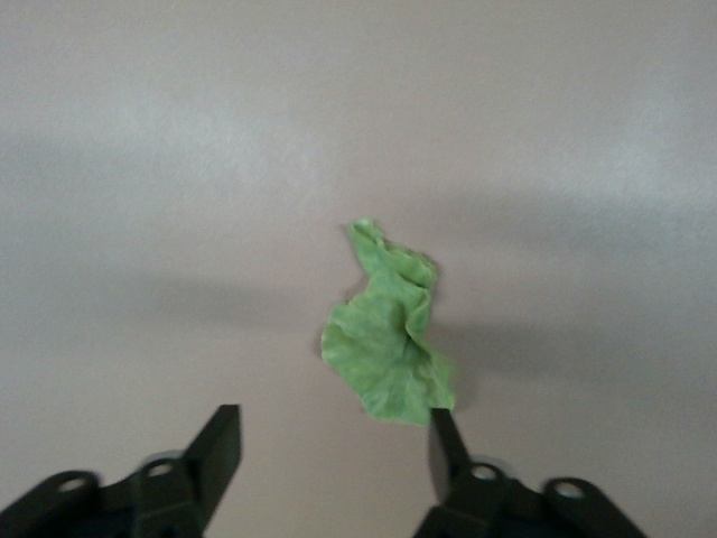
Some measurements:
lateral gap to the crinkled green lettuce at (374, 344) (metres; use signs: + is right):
0.019
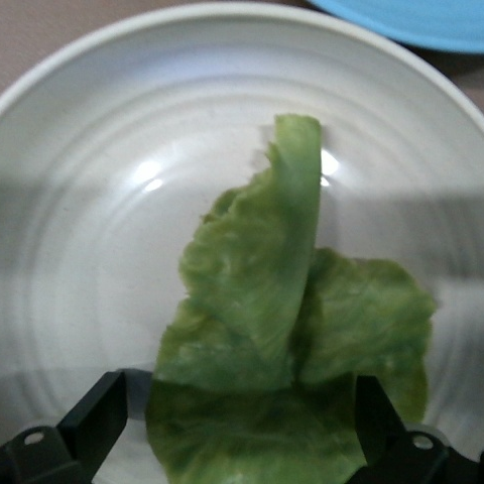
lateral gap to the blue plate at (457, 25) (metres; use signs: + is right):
0.068
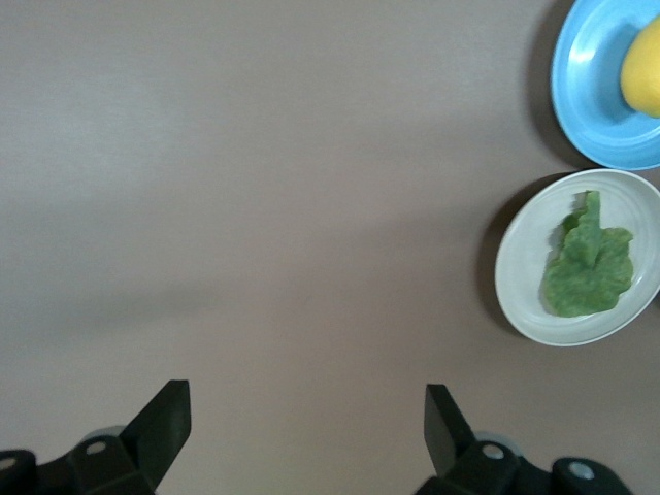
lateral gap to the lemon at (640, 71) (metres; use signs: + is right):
0.287
